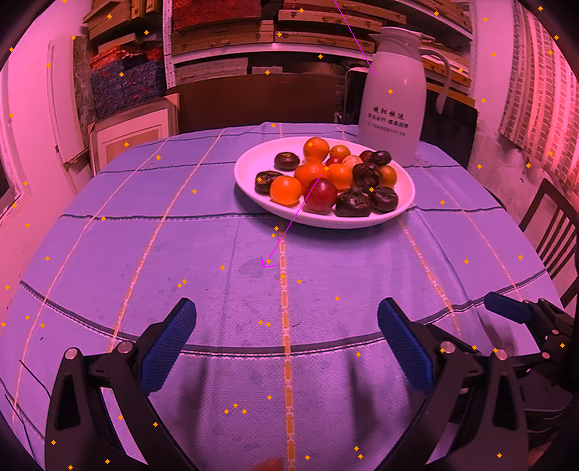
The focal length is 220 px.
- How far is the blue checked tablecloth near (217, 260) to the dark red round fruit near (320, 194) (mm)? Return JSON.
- {"result_mm": 129}
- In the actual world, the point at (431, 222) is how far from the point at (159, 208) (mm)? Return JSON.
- {"result_mm": 390}
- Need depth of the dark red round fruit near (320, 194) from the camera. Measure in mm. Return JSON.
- {"result_mm": 238}
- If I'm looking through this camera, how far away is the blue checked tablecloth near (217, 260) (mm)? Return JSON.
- {"result_mm": 215}
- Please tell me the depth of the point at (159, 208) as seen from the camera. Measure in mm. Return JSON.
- {"result_mm": 283}
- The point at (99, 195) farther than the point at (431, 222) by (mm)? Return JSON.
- {"result_mm": 52}
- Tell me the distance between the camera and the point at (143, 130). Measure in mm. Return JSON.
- {"result_mm": 917}
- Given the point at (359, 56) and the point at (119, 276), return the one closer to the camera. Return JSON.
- {"result": "point at (119, 276)"}
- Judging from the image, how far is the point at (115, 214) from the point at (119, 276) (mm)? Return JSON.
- {"result_mm": 139}
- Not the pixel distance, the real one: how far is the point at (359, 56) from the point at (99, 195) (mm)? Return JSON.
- {"result_mm": 1288}
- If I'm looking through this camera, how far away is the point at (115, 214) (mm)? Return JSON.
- {"result_mm": 274}
